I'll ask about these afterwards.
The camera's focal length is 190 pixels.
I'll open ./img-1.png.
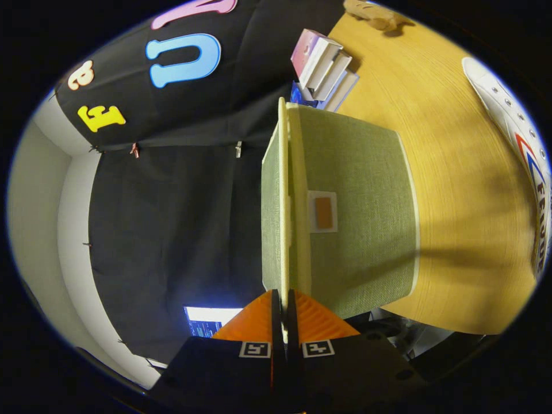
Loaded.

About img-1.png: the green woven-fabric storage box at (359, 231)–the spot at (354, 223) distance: 1 centimeter
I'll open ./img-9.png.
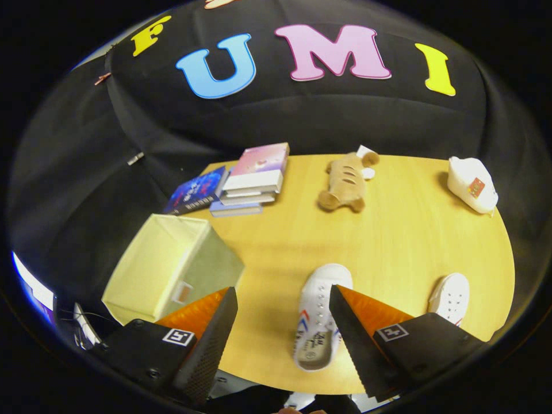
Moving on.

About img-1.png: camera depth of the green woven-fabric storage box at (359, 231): 18 centimeters
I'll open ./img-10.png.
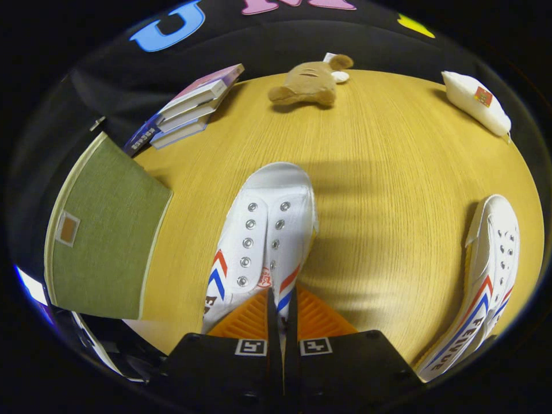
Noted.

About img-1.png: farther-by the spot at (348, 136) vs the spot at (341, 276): 3 centimeters
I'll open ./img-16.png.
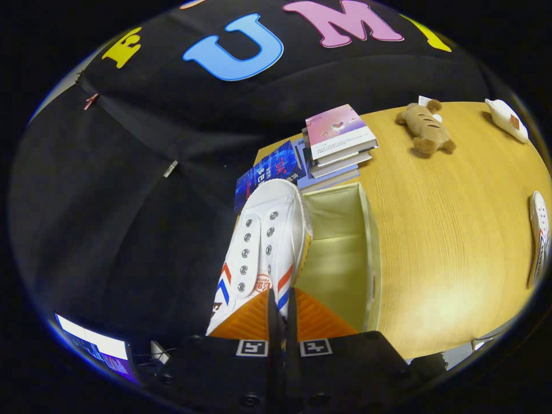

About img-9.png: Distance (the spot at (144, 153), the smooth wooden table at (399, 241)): 127 centimeters
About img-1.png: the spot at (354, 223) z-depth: 18 centimeters
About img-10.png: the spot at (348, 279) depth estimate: 15 centimeters
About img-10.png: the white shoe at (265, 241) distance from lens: 15 centimeters
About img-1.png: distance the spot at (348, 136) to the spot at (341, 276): 18 centimeters
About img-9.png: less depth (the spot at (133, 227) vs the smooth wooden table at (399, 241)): The smooth wooden table at (399, 241)
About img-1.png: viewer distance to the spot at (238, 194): 104 centimeters
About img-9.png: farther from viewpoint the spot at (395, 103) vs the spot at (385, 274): The spot at (395, 103)
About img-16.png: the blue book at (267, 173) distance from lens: 59 centimeters
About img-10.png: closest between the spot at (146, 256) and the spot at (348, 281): The spot at (348, 281)
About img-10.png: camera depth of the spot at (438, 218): 14 centimeters
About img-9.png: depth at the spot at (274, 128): 70 centimeters
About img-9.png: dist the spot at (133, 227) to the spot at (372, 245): 113 centimeters
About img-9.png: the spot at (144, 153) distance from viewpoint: 88 centimeters
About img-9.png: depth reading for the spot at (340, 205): 44 centimeters
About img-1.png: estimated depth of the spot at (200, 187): 101 centimeters
